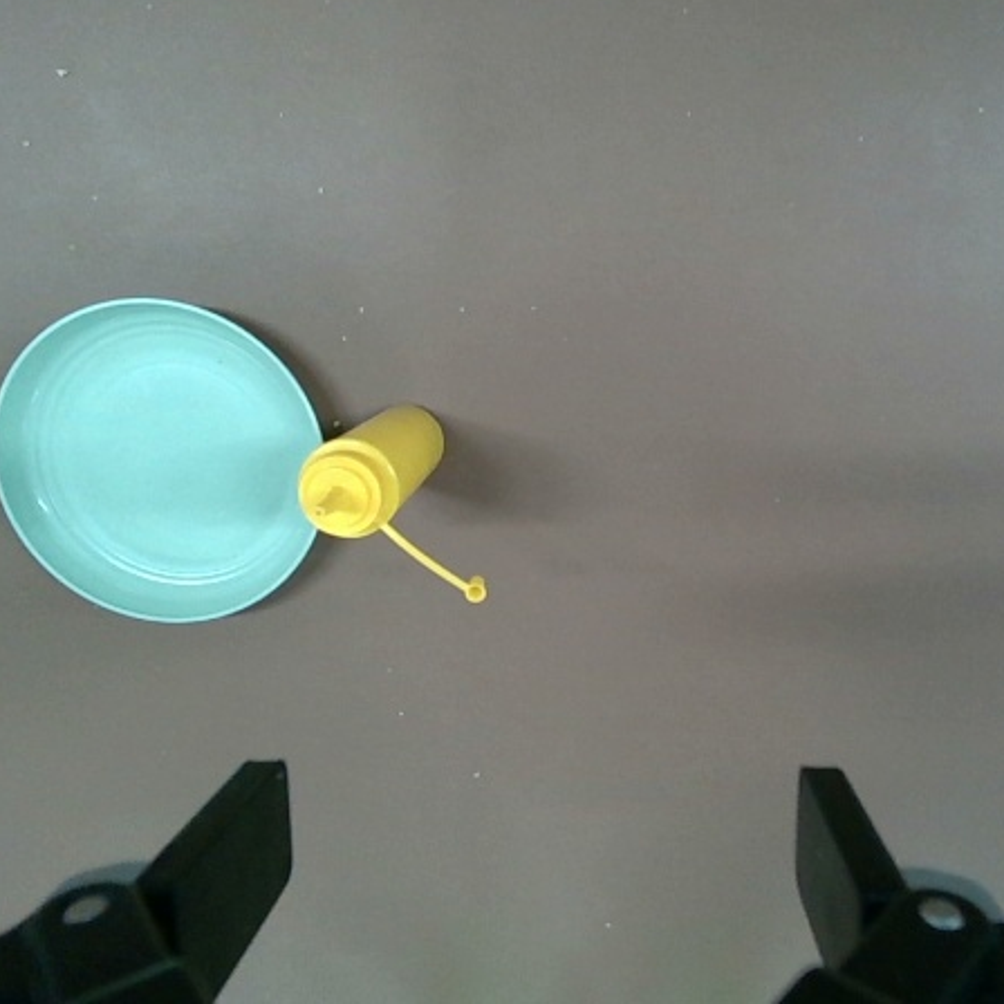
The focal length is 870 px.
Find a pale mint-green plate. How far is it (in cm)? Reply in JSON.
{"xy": [151, 433], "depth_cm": 53.2}
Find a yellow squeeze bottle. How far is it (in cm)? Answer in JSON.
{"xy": [357, 478], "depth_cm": 39.1}
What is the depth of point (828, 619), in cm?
57.2
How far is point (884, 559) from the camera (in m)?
0.564
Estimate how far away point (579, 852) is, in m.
0.607
